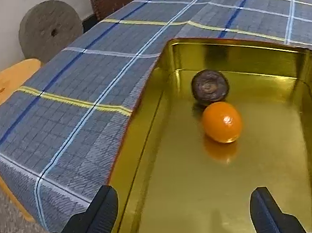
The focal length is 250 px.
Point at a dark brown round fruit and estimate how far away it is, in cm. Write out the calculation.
Position in the image: (210, 85)
Edges: (192, 93), (227, 79)
Span in the image = √((227 - 192)² + (93 - 79)²) = 38 px
True span ≈ 4.0 cm
Depth = focal length × true span / span in the image = 250 × 4.0 / 38 = 26.3 cm
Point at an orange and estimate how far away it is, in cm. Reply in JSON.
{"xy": [222, 122], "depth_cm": 21.6}
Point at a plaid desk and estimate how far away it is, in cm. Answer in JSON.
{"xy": [85, 110], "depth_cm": 28.0}
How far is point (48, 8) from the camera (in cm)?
124.8
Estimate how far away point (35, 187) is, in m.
0.213
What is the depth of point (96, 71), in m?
0.333
